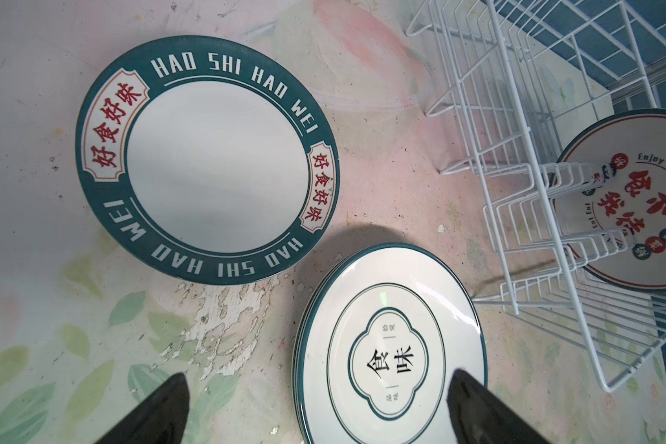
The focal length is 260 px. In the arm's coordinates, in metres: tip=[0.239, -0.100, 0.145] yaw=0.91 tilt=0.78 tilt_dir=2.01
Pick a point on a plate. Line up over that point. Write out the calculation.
Plate: at (207, 161)
Spot straight below the gripper: (244, 333)
Gap right in the picture ≈ -0.039 m
Gap up in the picture ≈ 0.124 m
Picture right, in the arm's axes = (cos(yaw), sin(yaw)) = (cos(0.91), sin(0.91)) = (0.614, 0.790)
Picture up, in the arm's axes = (-sin(yaw), cos(yaw)) = (-0.790, 0.614)
Move = gap right × picture right + gap up × picture up = -0.039 × (0.614, 0.790) + 0.124 × (-0.790, 0.614) = (-0.122, 0.045) m
New position = tip + move = (0.239, -0.100) + (-0.122, 0.045) = (0.117, -0.055) m
Distance to move = √((-0.122)² + 0.045²) = 0.130 m
Lined up to begin with (within 0.02 m)? 0.130 ≥ 0.02, so no
